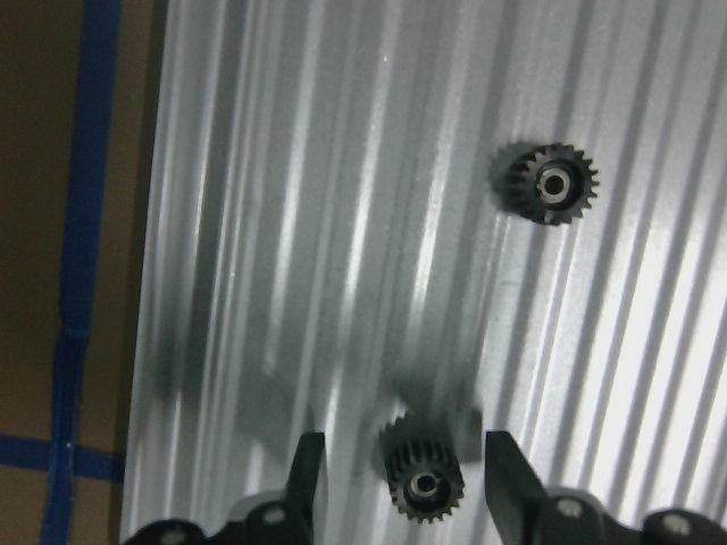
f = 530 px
**Question:** In the real world, how wide is the small dark bearing gear seen at column 549, row 184 in metres? Leave out the unit.
**Answer:** 0.022

**Question:** Distance of the small dark bearing gear seen at column 549, row 184 from the lens in metres? Leave out the unit.
**Answer:** 0.140

